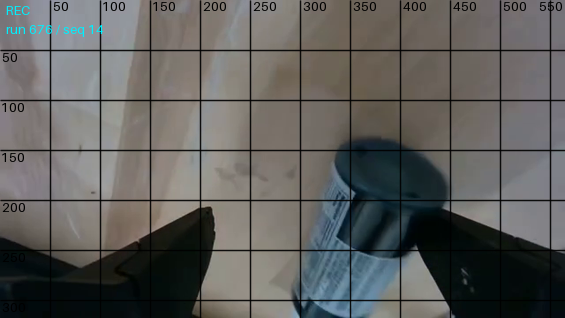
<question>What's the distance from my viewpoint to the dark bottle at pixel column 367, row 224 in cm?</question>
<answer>It's about 9 cm away.</answer>
